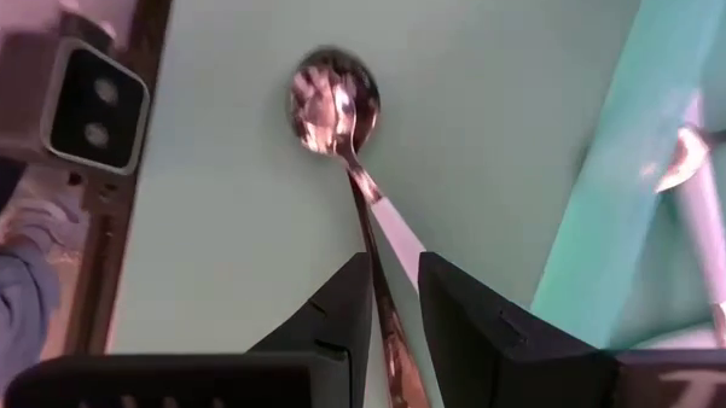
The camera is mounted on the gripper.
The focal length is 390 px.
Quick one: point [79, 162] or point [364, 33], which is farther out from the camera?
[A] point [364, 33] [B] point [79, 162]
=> A
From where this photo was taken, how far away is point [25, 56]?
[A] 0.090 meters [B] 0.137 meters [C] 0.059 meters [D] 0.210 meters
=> B
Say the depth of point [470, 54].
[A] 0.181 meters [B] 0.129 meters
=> A
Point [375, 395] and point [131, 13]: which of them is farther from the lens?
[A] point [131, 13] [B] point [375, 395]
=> A
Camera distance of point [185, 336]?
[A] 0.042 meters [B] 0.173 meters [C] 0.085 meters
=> B
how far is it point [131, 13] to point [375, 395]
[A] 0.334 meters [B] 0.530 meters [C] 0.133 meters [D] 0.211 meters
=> D
